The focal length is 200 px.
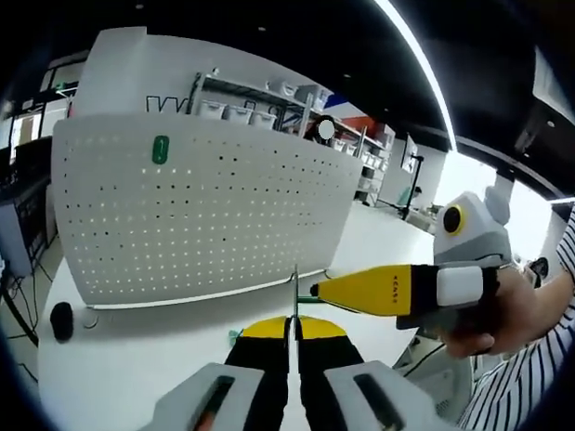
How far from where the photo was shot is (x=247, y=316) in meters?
0.383

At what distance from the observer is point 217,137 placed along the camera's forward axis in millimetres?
289

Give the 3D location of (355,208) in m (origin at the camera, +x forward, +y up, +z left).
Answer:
(1.688, 0.066, -0.605)

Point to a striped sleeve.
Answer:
(511, 403)

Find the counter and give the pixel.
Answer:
(130, 357)

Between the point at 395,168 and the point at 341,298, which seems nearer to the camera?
the point at 341,298

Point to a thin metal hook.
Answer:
(295,293)

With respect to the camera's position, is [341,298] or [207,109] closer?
[341,298]

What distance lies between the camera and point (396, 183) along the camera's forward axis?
182.56 inches

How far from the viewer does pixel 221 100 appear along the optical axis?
2.327 meters

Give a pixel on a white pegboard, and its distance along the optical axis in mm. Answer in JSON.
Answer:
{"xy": [205, 217], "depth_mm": 333}

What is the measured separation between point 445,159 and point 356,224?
5.087 m

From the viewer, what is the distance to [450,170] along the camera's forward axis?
3870 millimetres

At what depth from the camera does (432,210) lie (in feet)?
9.921

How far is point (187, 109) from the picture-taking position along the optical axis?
2133 millimetres

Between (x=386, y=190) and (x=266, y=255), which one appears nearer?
(x=266, y=255)

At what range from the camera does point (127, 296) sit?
0.912 ft

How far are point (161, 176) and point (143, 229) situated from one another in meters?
0.096

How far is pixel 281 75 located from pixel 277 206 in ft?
10.344

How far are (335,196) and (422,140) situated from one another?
561.4 cm

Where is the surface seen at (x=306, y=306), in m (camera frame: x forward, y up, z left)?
(0.449, -0.226, -0.046)
